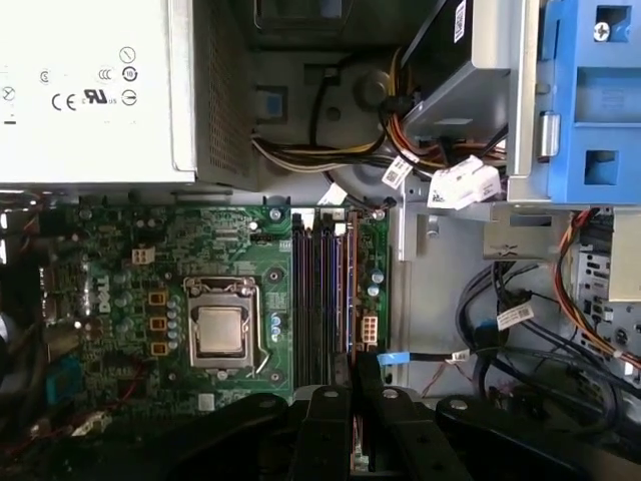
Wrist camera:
**If the blue drive bracket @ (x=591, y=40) is towed to the left on screen, is it being pulled toward the silver square processor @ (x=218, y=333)?**
yes

**Which way would a fan aimed from the blue drive bracket at the silver square processor push the air, left or right as seen by the camera?**
left

**If a cord tied at the lens exactly reached the silver square processor, would it be too short for the blue drive bracket?**
no

